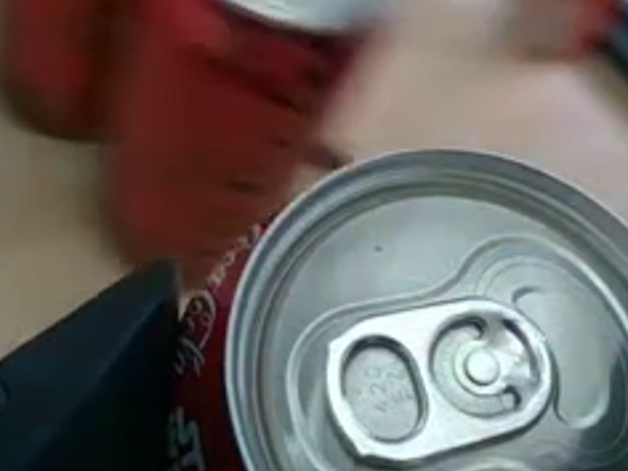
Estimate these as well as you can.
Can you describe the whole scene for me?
A close-up view looks down on the silver top of a drink can, with a dark gripper-like part at the lower left. Behind it are blurry red shapes, including another can, on a pale tan surface. The blur suggests that something was moving when the photo was taken.
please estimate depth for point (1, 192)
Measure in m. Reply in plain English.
About 0.29 metres from the camera.
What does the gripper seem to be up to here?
Probably handling drink cans
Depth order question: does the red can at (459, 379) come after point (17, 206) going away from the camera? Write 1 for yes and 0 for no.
0
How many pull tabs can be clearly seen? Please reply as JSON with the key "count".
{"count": 1}
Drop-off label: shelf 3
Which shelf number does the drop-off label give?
Shelf 3
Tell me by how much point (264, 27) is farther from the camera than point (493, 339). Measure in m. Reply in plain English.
Just about 0.10 metres.
